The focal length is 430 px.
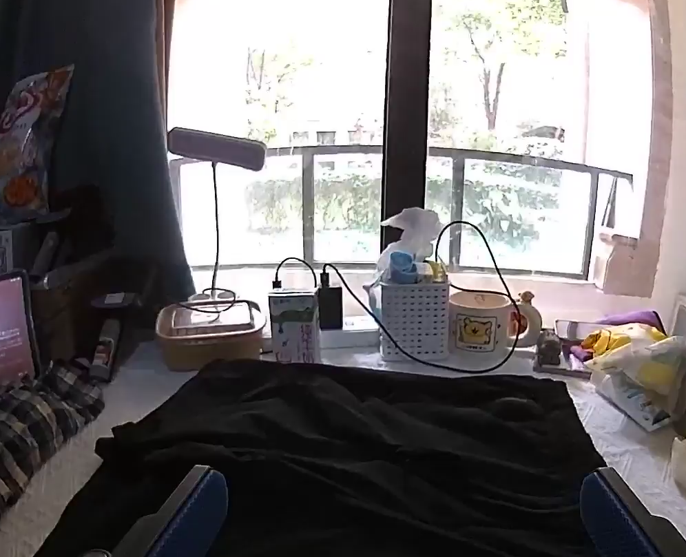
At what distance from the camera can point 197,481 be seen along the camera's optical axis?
99mm

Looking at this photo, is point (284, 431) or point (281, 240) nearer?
point (284, 431)

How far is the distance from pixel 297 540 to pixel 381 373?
263 mm

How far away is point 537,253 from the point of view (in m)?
2.20

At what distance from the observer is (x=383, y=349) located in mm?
606

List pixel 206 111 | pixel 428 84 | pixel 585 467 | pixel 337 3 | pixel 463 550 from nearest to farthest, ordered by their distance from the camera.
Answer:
pixel 463 550
pixel 585 467
pixel 428 84
pixel 337 3
pixel 206 111

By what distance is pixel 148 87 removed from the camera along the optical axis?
560mm

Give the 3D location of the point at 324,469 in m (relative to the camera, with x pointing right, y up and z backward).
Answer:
(-0.019, -0.163, -0.338)

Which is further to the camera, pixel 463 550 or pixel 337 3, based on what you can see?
pixel 337 3

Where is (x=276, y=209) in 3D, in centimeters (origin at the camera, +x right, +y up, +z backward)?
(-36.3, 37.7, -226.8)

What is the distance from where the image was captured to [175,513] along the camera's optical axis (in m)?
0.08

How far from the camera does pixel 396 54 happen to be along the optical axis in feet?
2.10

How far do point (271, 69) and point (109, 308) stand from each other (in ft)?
5.89

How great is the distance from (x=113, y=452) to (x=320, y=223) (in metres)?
1.95

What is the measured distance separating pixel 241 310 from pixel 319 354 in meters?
0.14

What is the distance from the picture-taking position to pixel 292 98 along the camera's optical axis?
205.0 centimetres

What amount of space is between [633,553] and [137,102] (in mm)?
724

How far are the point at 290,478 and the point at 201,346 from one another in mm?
305

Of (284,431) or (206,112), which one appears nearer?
(284,431)

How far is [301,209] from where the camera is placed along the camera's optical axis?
2.25m

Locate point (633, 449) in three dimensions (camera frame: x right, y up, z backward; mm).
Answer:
(303, -171, -340)

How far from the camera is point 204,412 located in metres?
0.45

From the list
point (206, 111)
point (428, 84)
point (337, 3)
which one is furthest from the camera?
point (206, 111)
